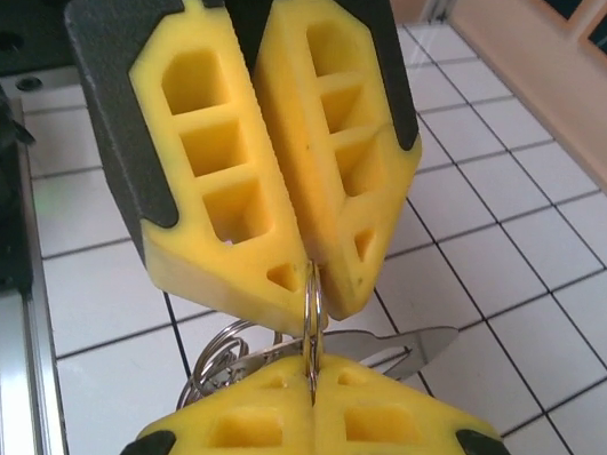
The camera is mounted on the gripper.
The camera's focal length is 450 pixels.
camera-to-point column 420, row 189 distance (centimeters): 56.7
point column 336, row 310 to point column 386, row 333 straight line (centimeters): 37.0
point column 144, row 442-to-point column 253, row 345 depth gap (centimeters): 35.1
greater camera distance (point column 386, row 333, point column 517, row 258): point column 517, row 258
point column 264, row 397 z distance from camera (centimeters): 7.4
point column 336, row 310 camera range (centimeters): 9.5
